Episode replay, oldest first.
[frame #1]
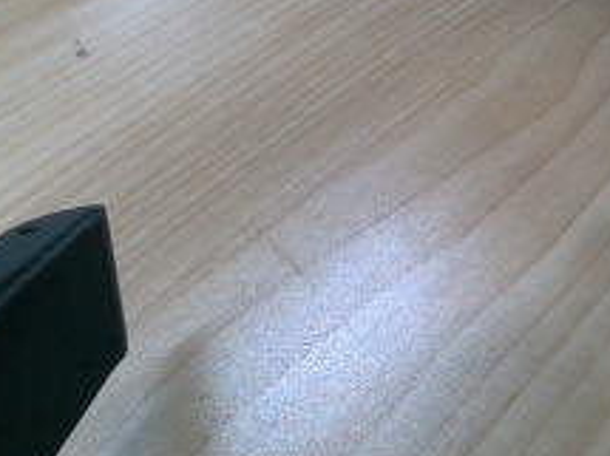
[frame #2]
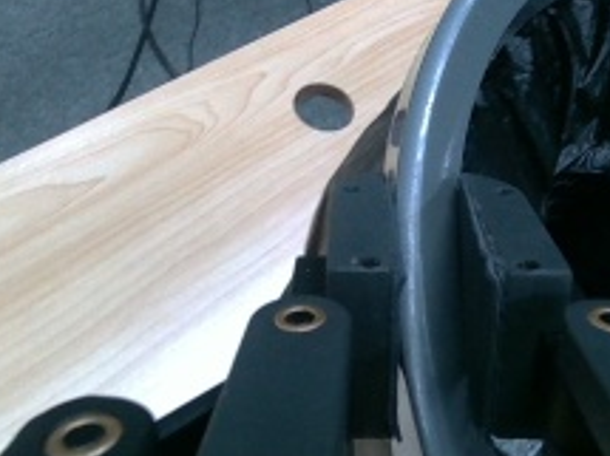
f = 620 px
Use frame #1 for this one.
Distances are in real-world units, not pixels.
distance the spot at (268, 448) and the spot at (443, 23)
107 millimeters.
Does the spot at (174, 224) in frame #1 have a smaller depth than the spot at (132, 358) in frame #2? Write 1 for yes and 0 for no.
1
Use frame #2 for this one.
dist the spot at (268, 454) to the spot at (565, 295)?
44 millimeters.
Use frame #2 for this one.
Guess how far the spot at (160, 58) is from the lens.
1321 millimeters.
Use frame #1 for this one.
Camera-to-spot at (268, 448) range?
108 millimeters.
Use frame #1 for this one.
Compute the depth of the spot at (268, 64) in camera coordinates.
149 millimeters.
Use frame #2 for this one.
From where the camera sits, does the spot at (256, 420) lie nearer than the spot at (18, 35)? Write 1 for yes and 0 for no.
1
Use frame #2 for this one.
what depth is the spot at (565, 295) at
77 millimeters.
